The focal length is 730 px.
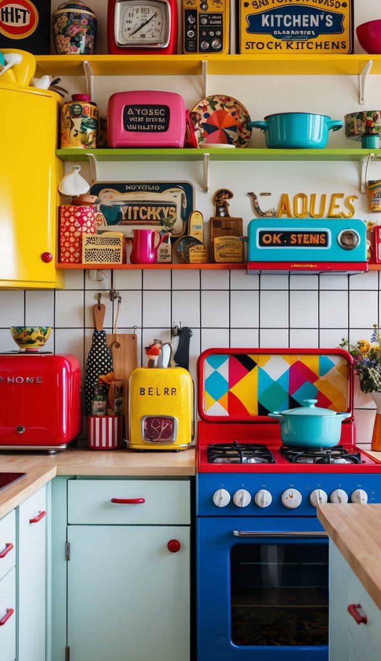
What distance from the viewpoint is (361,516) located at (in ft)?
5.33

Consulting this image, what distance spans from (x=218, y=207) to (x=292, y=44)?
0.71 metres

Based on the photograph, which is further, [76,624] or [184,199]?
[184,199]

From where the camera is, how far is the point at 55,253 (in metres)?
2.82

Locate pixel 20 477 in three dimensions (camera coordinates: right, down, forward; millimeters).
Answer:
(-501, 432, 2137)

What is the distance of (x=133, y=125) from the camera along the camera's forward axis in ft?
9.25

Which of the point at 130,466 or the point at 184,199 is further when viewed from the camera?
the point at 184,199

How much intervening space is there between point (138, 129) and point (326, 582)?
5.84 feet

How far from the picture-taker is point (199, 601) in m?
2.36

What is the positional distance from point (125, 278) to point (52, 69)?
88 cm

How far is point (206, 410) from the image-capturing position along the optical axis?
2917 mm

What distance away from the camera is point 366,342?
2.90 metres

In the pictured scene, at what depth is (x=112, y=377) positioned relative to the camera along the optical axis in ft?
9.53

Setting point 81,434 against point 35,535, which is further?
point 81,434

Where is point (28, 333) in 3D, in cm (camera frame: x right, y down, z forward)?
(-60, 1, 272)

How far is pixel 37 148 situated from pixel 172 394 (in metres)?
1.05

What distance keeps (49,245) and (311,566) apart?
4.91 ft

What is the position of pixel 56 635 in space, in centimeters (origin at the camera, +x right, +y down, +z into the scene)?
(-44, 101, 239)

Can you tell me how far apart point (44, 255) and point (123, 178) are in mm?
509

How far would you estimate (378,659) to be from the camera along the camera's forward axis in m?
1.26

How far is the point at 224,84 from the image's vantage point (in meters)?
3.02
